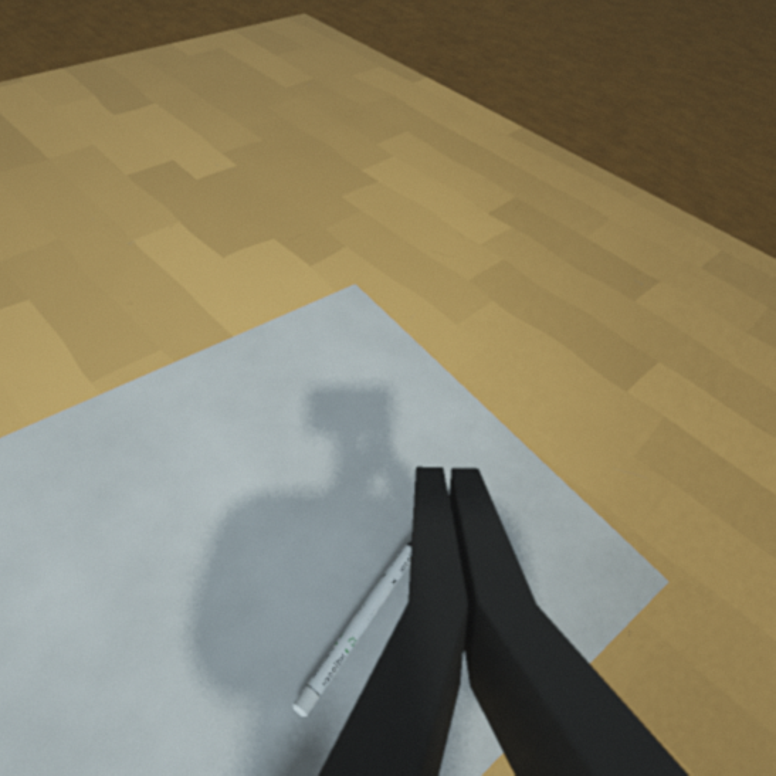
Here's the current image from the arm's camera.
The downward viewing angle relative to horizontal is 50 deg.
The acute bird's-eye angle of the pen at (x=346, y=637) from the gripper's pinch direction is 57 deg.
